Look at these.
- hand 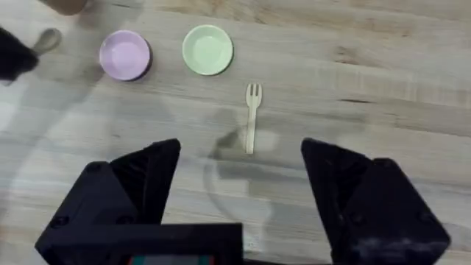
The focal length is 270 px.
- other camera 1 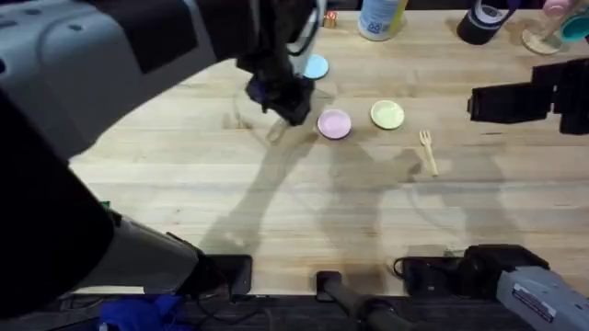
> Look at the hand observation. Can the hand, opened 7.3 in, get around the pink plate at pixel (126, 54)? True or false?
True.
